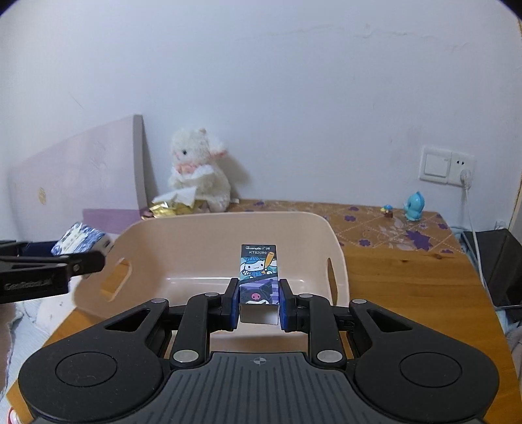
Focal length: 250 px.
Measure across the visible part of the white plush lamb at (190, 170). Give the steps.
True size: about 12.5 cm
Opposite edges: (171, 170), (222, 170)
Size in the image = 222 - 171 = 51 px
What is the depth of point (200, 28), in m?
0.462
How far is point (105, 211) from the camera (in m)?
0.731
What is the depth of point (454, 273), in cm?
33.4
